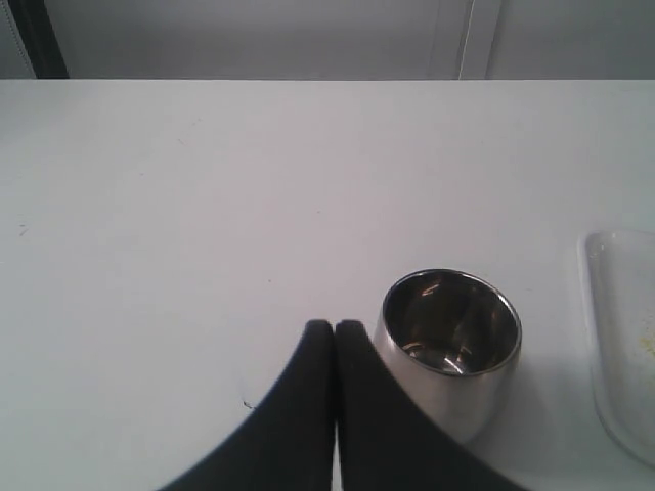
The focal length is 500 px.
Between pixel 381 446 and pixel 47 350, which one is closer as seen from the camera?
pixel 381 446

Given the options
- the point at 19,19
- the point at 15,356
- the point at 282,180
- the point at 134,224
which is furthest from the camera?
the point at 19,19

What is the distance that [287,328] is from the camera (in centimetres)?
32.7

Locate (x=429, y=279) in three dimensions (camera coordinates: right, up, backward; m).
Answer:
(0.056, -0.031, -0.274)

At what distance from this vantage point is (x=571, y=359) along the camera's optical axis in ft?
1.028

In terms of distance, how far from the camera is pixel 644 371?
30.4 cm

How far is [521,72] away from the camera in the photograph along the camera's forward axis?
3.326ft

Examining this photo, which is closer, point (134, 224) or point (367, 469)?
point (367, 469)

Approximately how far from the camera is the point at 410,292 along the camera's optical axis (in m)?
0.273

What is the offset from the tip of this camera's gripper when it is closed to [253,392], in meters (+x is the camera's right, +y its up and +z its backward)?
(-0.043, -0.065, -0.171)

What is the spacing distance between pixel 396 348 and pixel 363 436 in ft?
0.547

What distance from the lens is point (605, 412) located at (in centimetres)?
28.3

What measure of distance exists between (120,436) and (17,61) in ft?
2.649

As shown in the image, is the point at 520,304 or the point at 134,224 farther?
the point at 134,224

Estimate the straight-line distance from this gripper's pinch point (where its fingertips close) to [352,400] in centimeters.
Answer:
3.8

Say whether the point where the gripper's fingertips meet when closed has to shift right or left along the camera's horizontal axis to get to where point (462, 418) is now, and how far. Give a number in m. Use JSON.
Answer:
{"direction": "right", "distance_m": 0.063}

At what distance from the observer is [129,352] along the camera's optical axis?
311 millimetres

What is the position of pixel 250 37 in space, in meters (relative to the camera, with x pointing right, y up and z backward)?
(-0.139, 0.342, -0.932)

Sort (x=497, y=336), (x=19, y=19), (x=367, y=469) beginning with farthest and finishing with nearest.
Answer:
(x=19, y=19) > (x=497, y=336) > (x=367, y=469)

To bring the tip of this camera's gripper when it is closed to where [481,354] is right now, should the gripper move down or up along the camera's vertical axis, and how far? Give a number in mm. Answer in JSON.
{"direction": "down", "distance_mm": 38}

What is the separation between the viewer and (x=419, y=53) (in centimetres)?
97.8

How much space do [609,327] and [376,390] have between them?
304 millimetres

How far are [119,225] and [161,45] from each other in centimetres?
63.3

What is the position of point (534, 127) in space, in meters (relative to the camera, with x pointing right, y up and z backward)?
(0.230, 0.105, -0.558)

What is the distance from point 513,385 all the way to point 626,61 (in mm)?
936

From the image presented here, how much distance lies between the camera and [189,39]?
92.9 centimetres

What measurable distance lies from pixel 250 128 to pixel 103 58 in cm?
55.9
